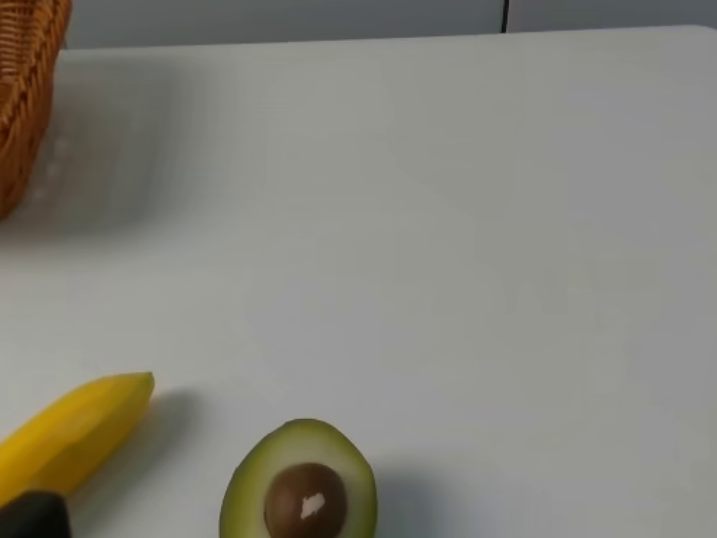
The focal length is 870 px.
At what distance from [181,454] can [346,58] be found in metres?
0.347

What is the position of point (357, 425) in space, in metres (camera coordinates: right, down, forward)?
(-0.001, 0.078, 0.433)

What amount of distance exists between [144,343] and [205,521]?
114 mm

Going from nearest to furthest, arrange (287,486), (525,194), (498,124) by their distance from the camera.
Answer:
(287,486), (525,194), (498,124)

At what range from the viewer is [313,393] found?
1.466 ft

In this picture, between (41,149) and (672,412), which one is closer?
(672,412)

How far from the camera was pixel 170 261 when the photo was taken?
0.515 meters

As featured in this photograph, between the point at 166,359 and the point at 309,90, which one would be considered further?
the point at 309,90

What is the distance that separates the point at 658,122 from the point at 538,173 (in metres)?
0.100

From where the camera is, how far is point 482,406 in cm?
43.8

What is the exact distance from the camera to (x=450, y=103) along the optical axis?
24.21 inches

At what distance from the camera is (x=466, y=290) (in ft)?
1.620

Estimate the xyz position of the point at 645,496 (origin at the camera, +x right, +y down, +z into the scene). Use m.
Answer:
(0.132, 0.105, 0.401)

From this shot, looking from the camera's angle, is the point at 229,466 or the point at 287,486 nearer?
the point at 287,486

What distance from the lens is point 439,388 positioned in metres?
0.447

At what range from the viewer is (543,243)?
1.698ft

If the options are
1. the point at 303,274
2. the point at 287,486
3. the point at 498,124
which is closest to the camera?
the point at 287,486

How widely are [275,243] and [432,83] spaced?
0.190 meters

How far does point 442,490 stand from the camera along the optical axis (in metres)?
0.406

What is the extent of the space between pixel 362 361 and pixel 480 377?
0.204 ft

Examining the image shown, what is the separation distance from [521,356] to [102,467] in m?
0.217

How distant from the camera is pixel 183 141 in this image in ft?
1.945

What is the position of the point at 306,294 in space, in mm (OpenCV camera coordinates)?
(-30, 14, 494)
